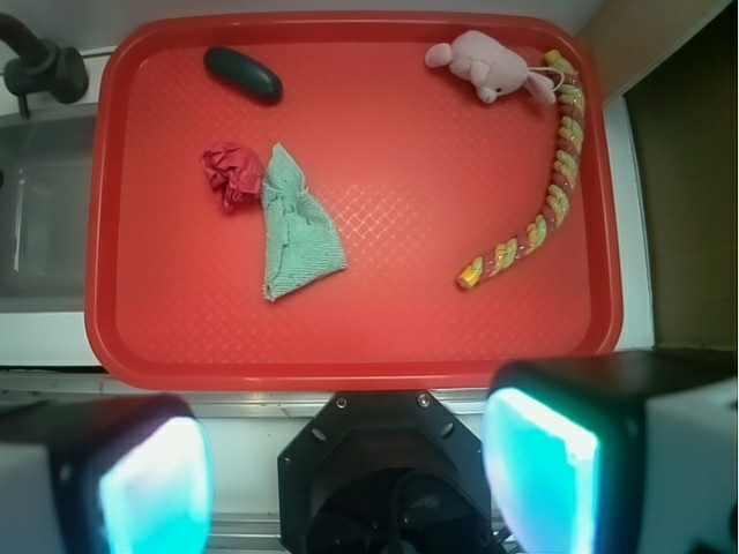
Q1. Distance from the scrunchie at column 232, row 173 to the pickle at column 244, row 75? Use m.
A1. 0.085

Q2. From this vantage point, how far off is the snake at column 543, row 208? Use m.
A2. 0.306

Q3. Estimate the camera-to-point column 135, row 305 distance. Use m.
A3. 0.299

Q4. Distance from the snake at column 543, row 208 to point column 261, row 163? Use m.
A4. 0.233

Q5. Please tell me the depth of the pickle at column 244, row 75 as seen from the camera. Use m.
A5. 0.302

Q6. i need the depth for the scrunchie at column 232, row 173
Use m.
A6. 0.291

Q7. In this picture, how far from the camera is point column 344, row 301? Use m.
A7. 0.301

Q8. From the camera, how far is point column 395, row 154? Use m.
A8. 0.313

